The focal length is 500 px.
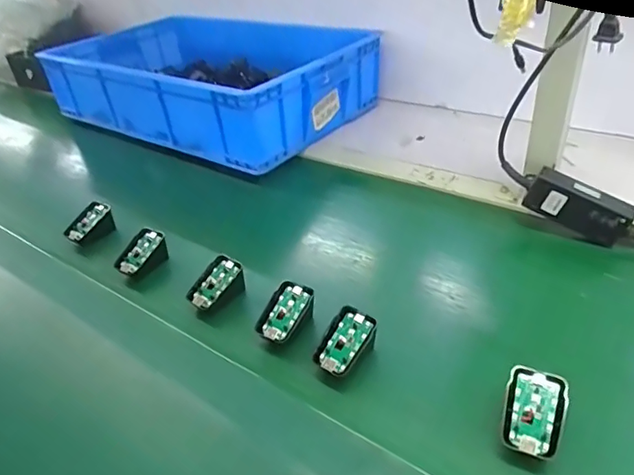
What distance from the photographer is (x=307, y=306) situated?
53.5cm

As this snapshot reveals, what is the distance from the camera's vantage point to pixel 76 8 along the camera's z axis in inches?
62.47

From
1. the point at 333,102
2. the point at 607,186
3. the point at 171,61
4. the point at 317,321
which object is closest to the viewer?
the point at 317,321

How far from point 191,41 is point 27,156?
28.02 inches

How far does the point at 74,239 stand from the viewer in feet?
2.308

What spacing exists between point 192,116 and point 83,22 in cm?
112.2

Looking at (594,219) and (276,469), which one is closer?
(594,219)

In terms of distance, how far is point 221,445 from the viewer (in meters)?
0.805

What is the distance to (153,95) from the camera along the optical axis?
0.857 m

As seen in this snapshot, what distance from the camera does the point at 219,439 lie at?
2.634 ft

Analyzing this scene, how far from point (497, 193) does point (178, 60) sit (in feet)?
3.253

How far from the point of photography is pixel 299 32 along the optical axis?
1.138 metres

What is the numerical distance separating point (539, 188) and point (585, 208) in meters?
0.054

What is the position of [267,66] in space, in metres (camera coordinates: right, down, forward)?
(-0.118, -0.409, 1.174)

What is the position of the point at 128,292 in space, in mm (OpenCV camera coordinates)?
(-244, 71, 638)

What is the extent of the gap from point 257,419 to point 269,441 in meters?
0.046

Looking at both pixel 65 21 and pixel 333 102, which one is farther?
pixel 65 21

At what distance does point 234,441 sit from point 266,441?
0.053 meters

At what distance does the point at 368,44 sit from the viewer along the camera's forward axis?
94.6cm

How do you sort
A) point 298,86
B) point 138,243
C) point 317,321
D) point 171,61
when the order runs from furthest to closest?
point 171,61, point 298,86, point 138,243, point 317,321

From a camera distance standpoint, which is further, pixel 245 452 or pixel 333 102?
pixel 333 102

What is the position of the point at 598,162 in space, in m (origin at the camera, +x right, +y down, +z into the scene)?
(0.432, -0.116, 0.771)

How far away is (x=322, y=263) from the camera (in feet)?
2.073
